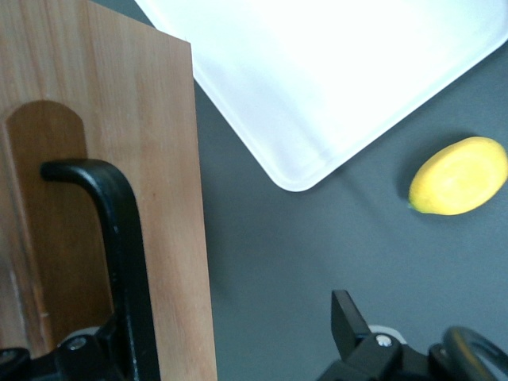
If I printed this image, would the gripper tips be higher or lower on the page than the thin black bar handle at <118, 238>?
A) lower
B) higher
A
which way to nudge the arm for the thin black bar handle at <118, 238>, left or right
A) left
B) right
A
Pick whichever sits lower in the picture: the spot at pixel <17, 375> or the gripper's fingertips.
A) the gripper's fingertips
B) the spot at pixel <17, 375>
B
